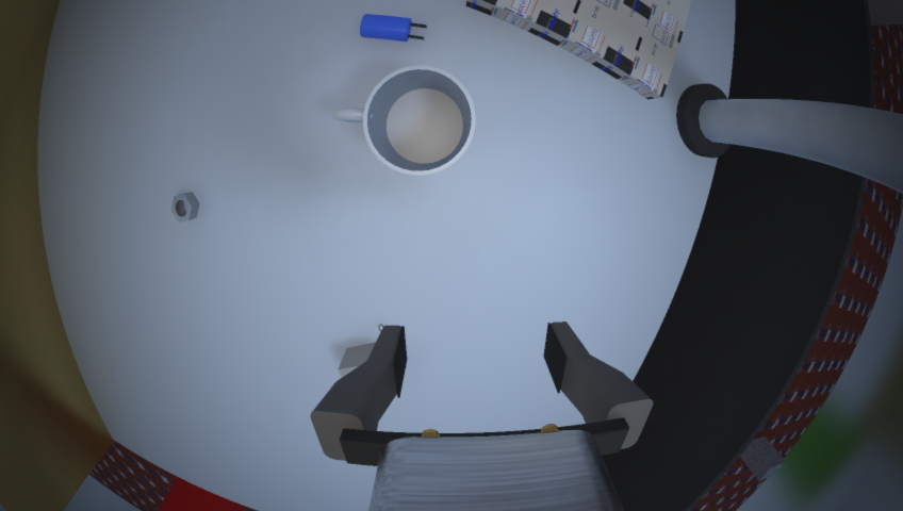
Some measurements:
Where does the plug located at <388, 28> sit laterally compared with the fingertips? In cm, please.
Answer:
7.0 cm left
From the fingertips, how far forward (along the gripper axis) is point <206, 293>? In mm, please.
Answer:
197 mm
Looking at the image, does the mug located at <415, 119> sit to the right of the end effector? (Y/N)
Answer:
N
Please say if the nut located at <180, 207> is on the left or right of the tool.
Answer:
left
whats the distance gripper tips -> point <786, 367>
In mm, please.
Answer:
447 mm
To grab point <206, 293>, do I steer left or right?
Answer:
left
